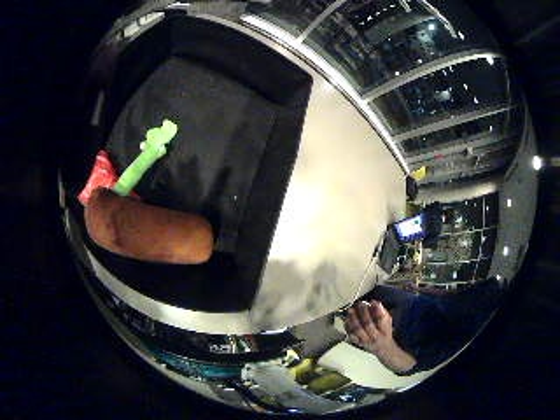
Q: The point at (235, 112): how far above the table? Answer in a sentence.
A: The point at (235, 112) is 0.0 inches above the table.
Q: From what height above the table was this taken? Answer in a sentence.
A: The camera is 10.7 inches above the table.
